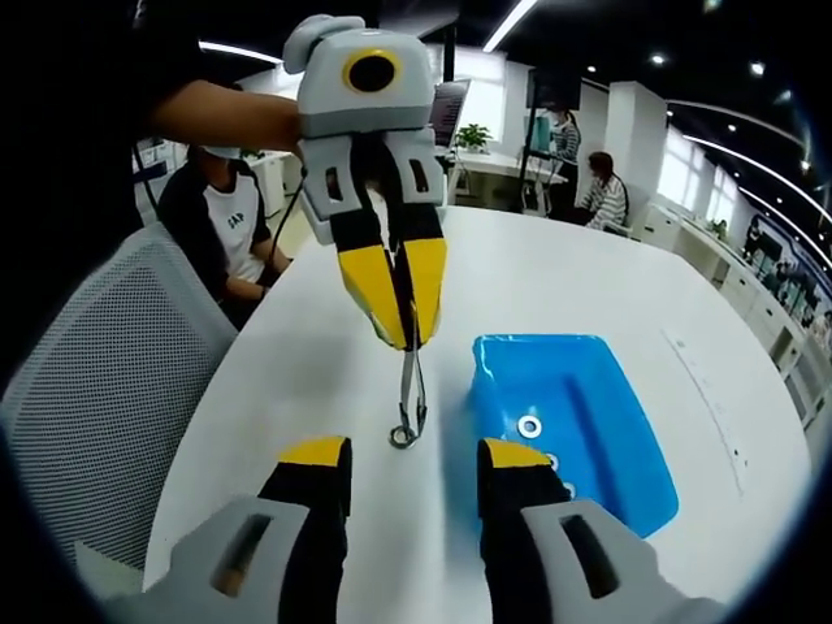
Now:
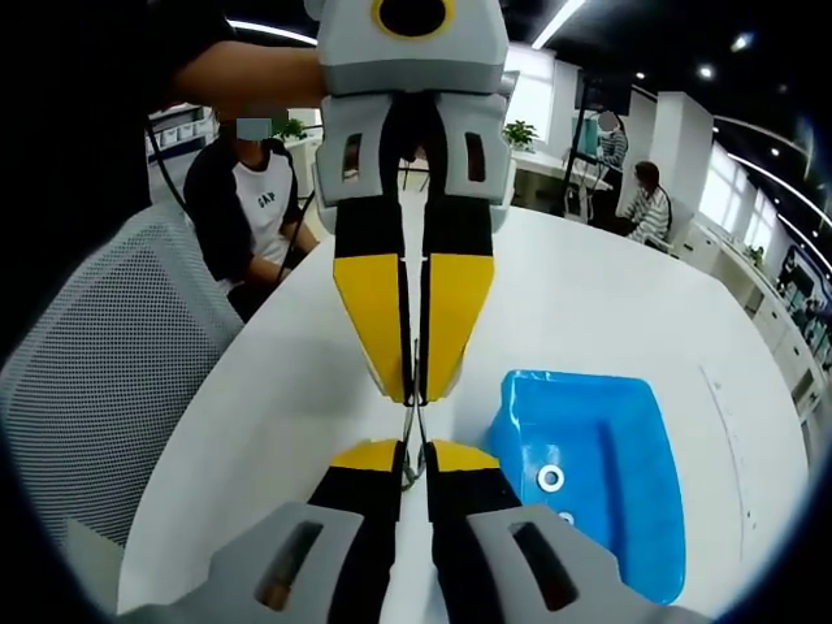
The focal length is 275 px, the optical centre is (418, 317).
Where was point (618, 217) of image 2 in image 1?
[576, 208]
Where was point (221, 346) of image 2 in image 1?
[219, 352]
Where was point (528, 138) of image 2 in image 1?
[482, 140]
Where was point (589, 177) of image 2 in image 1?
[544, 172]
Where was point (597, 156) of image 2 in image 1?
[550, 152]
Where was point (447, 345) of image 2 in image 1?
[428, 299]
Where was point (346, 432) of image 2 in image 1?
[343, 406]
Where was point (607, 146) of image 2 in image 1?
[560, 140]
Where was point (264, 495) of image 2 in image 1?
hidden
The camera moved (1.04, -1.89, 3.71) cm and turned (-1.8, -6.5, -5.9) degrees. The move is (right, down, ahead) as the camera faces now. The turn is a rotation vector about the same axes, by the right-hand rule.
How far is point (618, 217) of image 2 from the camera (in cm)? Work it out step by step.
Match in image 1: (576, 208)
Lens distortion: too large to triangulate
Depth by eye ~ 164.7 cm
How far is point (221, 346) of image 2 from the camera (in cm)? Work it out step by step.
Match in image 1: (219, 352)
Lens distortion: too large to triangulate
Depth by eye ~ 22.7 cm
